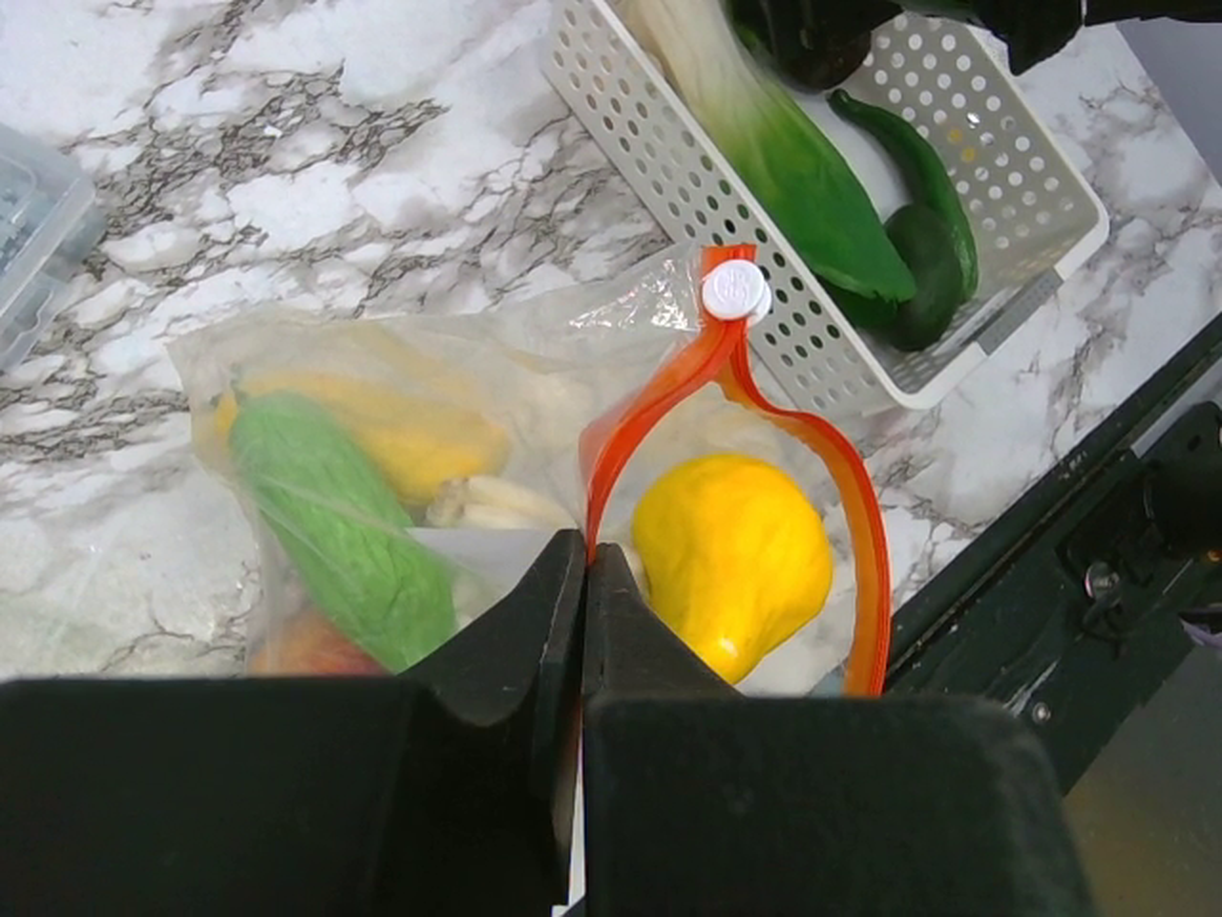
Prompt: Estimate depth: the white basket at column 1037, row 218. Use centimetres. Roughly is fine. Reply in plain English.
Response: The distance from the camera to the white basket at column 1037, row 218 is 44 cm.

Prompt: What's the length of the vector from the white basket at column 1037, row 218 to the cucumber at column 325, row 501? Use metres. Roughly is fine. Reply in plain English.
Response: Between the white basket at column 1037, row 218 and the cucumber at column 325, row 501, the distance is 0.42 m.

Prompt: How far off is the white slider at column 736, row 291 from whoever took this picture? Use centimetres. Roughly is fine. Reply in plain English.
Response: The white slider at column 736, row 291 has a depth from the camera of 17 cm.

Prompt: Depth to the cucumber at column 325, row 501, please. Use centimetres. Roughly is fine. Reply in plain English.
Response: In this image, the depth of the cucumber at column 325, row 501 is roughly 26 cm.

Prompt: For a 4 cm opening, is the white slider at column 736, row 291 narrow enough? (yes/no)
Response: Yes

